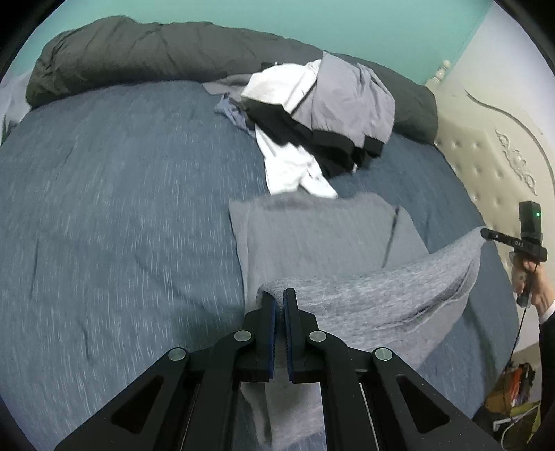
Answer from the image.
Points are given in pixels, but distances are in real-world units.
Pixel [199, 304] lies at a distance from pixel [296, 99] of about 43.6 cm.
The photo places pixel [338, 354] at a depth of 6.8 cm.
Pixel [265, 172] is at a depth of 37.9 cm.
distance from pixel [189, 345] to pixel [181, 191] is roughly 22.3 cm
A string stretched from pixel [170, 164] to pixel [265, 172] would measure 17.2 cm.
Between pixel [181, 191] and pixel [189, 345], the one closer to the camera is pixel [189, 345].
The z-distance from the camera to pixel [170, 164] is 32.2 cm.
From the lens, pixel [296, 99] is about 39.9 cm away.
